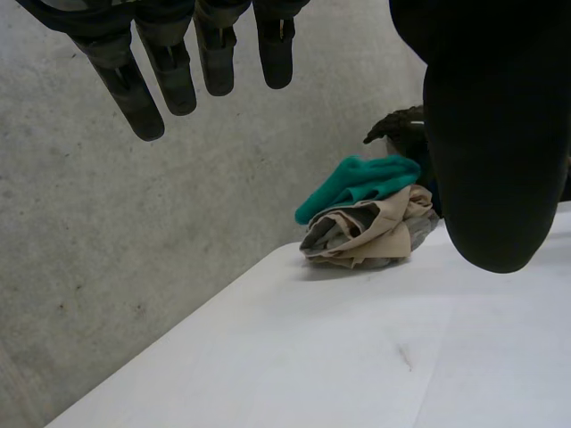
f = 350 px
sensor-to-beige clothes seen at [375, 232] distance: 58.6 cm
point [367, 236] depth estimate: 58.9 cm
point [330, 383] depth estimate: 38.8 cm
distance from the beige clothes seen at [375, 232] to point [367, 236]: 1.5 cm
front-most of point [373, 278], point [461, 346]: point [461, 346]
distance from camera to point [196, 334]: 64.9 cm
